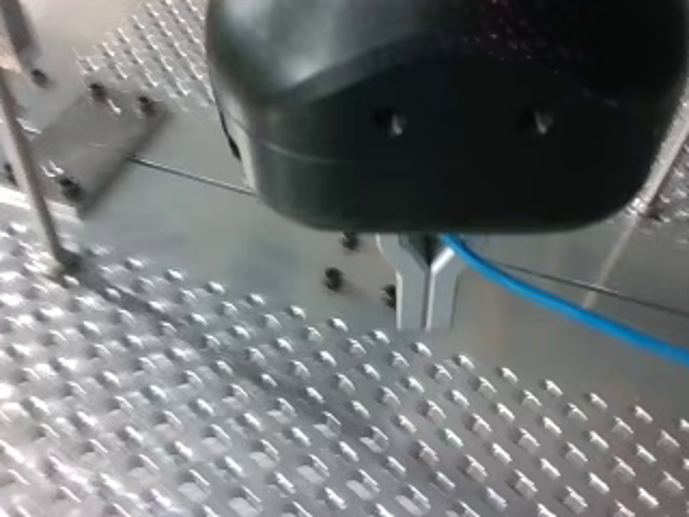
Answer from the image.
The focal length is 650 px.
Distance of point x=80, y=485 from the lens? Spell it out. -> Twenty-four centimetres.
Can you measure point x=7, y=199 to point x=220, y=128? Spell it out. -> Twelve centimetres.
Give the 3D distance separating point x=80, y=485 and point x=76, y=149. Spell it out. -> Nineteen centimetres.
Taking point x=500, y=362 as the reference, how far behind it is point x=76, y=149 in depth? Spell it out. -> Seven centimetres.
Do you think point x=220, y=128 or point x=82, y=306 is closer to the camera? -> Point x=82, y=306.
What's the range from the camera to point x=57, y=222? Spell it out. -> Thirty-three centimetres.
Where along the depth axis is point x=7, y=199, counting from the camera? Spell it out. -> Thirty-four centimetres.
